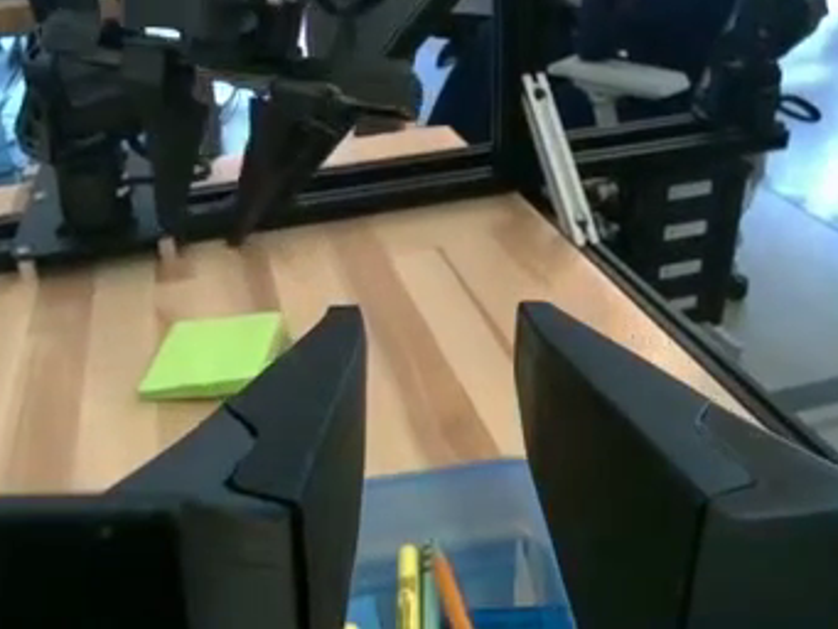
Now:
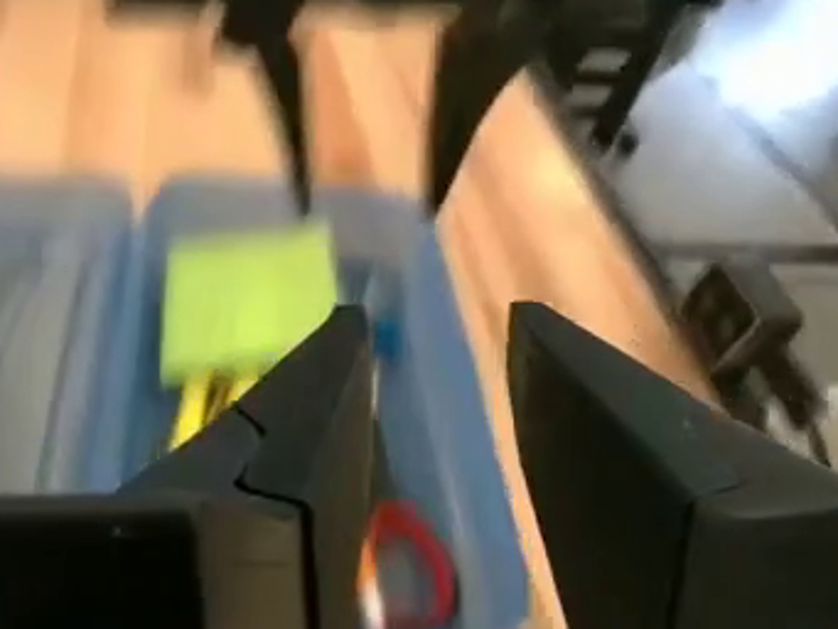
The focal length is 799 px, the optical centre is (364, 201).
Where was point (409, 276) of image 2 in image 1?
hidden
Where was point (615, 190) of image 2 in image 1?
[748, 376]
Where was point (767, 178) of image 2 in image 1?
out of view
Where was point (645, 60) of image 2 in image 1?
[727, 216]
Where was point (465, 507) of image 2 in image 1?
out of view
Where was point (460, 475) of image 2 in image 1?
out of view
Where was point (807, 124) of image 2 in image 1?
out of view
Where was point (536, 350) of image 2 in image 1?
on the gripper
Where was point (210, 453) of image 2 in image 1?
on the gripper
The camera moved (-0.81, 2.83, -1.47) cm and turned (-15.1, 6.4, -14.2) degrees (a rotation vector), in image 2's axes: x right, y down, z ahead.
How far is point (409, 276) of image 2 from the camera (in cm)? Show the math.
Same point in image 1: hidden, so can't triangulate
Estimated depth: about 41.5 cm
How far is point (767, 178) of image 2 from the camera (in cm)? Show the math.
Same point in image 1: out of view, so can't triangulate
Estimated depth: about 226.7 cm
